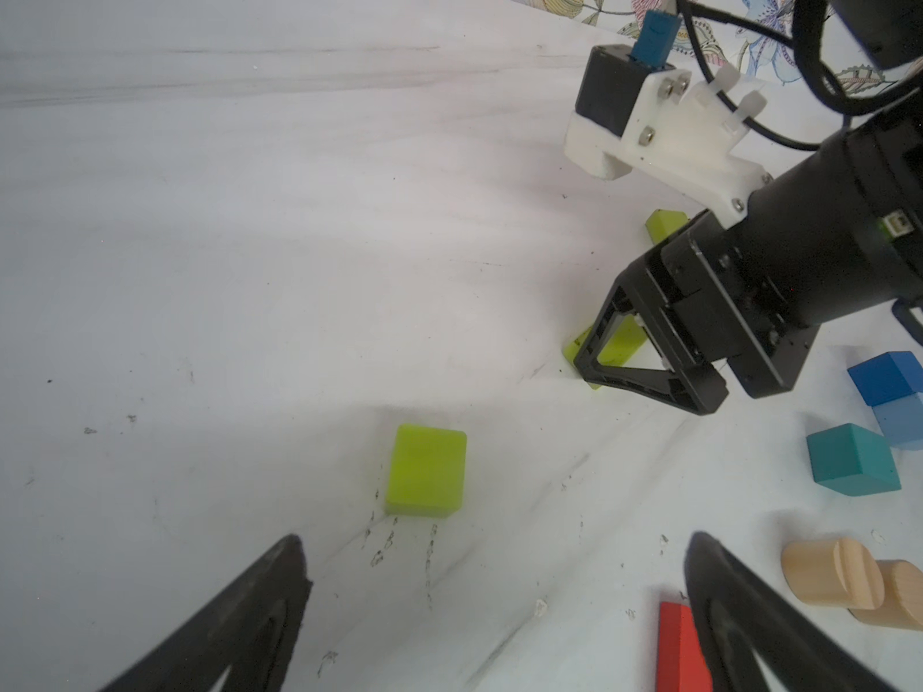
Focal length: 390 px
Question: How far are the pincers' tips from the red block seen at [682, 666]?
Answer: ~13.5 centimeters

Question: Looking at this frame, how far are the fingertips from the light blue block seen at [916, 419]?
Answer: ~34.7 centimeters

Question: How far ahead along the tool axis is the yellow-green block seen at [428, 455] from the TCP?
Answer: ~6.2 centimeters

Question: Estimate the distance from the fingertips to the teal block seen at [851, 452].
Answer: ~26.0 centimeters

Question: Determine if the yellow-green block seen at [428, 455] is positioned left of the end effector. Yes or no?
Answer: yes

Question: How much more forward travel do the fingers need to be level with the dark blue block seen at [889, 376]?
Answer: ~18.0 centimeters

